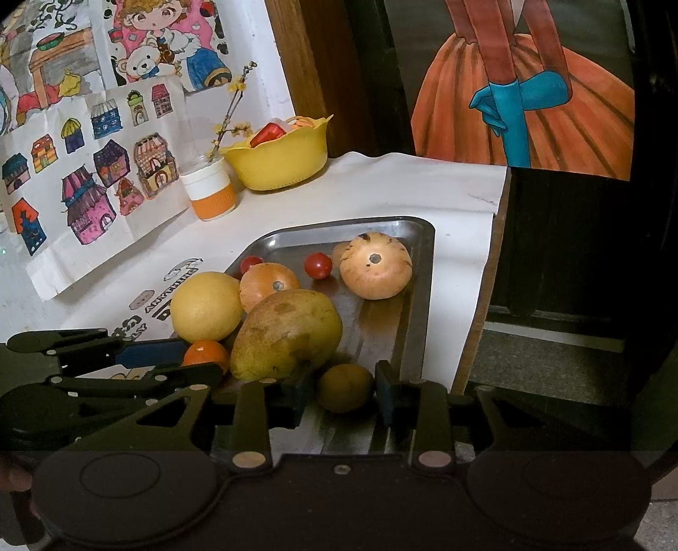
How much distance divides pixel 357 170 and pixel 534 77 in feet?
1.603

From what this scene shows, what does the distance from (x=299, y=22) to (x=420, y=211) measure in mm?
496

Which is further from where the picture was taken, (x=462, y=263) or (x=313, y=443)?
(x=462, y=263)

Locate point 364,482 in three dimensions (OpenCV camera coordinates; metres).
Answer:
(0.004, 0.034, 0.050)

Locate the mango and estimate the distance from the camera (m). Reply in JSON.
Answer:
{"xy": [285, 335], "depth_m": 0.163}

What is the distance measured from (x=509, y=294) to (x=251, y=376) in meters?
0.924

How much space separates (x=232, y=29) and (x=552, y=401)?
1.213 m

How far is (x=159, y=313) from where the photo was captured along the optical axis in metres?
0.302

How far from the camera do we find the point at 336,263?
0.268 m

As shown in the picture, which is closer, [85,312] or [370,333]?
[370,333]

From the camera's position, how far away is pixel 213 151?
1.483 feet

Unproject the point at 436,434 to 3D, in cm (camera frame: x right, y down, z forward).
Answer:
(2.2, 3.2, 6.5)

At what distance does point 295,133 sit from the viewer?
0.452m

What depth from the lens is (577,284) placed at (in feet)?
2.473

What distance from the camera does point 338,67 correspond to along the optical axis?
578 millimetres

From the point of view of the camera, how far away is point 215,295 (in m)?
0.219

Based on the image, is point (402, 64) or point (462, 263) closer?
point (462, 263)

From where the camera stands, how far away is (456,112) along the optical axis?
643 mm

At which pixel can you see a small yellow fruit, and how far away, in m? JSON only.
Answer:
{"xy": [345, 388], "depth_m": 0.138}
